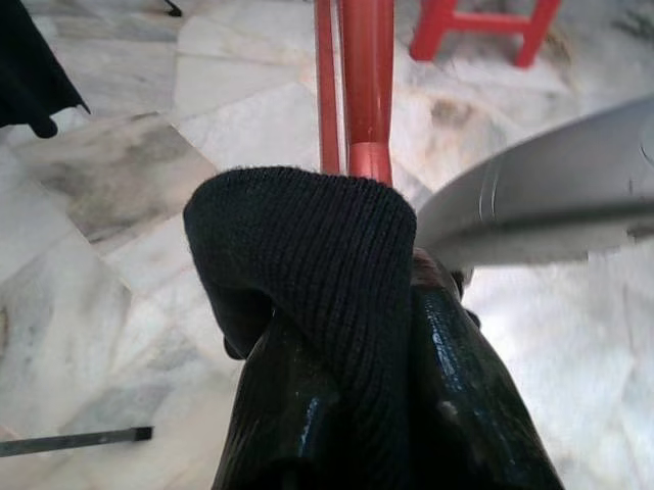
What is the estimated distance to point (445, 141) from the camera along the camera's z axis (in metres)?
1.005

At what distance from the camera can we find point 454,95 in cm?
106.6

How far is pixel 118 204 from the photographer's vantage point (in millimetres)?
909

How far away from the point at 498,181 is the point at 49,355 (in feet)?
2.813

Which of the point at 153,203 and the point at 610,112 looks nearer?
the point at 610,112

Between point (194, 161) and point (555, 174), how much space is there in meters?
0.835

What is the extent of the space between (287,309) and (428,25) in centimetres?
113.9

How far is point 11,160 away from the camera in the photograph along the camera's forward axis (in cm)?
94.5

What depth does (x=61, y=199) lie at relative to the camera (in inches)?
35.90

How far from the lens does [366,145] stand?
98mm

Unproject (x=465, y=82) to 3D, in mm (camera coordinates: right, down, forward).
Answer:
(360, -429, 1086)

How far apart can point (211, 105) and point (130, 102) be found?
20.0cm

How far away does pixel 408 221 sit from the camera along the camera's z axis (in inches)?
2.48

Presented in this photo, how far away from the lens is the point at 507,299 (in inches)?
34.76

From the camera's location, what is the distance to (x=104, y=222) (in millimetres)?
893

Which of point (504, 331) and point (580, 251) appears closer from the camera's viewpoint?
point (580, 251)

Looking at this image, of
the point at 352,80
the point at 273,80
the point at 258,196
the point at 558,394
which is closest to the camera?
the point at 258,196

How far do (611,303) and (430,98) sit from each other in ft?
2.099

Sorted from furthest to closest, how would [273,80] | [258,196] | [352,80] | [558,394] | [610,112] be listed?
1. [273,80]
2. [558,394]
3. [610,112]
4. [352,80]
5. [258,196]

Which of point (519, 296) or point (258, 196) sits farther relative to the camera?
point (519, 296)

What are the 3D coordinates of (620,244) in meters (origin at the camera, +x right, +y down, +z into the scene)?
(0.192, 0.000, 0.269)

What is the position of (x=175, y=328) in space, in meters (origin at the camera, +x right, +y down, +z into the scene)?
(-0.304, 0.166, 0.809)

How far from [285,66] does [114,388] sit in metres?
0.852
